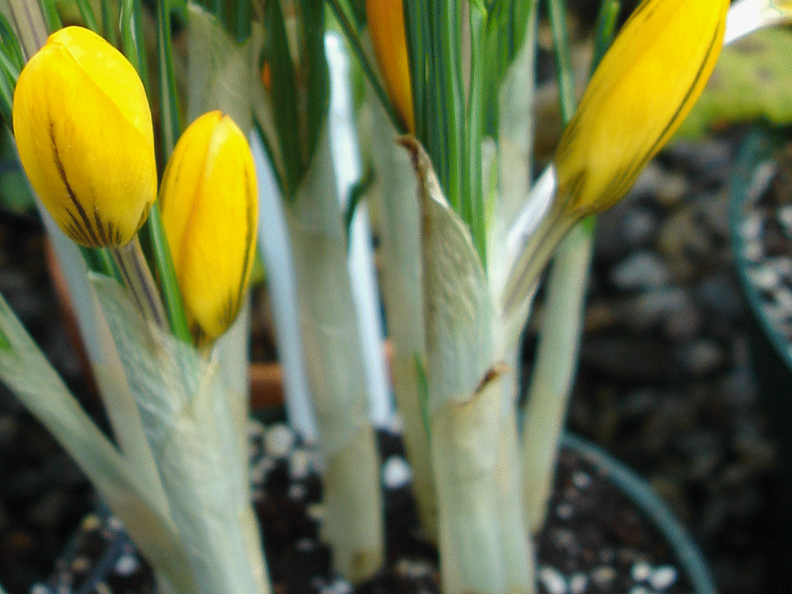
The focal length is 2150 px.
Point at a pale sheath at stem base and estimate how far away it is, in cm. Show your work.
Position in the image: (336, 371)
Opposite edges: (321, 132), (362, 580)
Apparent span = √((362 - 321)² + (580 - 132)²) = 450 px
Physical span ≈ 6.4 cm
Depth = focal length × physical span / apparent span = 2150 × 6.4 / 450 = 30.6 cm
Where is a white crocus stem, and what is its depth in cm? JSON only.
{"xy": [60, 409], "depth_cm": 27.4}
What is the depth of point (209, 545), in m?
0.269
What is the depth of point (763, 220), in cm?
40.5
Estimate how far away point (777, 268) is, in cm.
39.3
